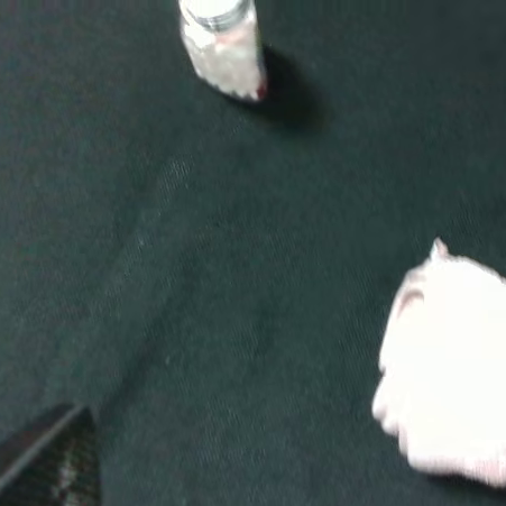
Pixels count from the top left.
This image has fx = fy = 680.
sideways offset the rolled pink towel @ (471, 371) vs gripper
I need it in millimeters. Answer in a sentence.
The lateral move that lines the hand up with the rolled pink towel @ (471, 371) is 60mm to the right.

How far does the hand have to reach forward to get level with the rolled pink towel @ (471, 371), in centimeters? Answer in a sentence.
Only counting the approach direction, the rolled pink towel @ (471, 371) is forward of the fingertip plane by 15.7cm.

